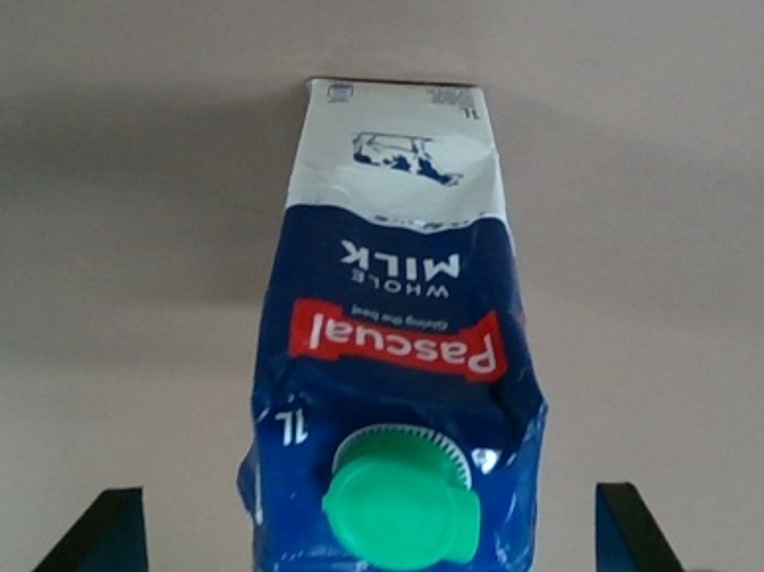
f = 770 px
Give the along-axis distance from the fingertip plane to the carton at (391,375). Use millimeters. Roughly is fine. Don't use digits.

Sixteen millimetres

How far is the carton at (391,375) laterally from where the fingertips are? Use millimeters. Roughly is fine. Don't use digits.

Right four millimetres

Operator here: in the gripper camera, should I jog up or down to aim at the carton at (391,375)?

Up

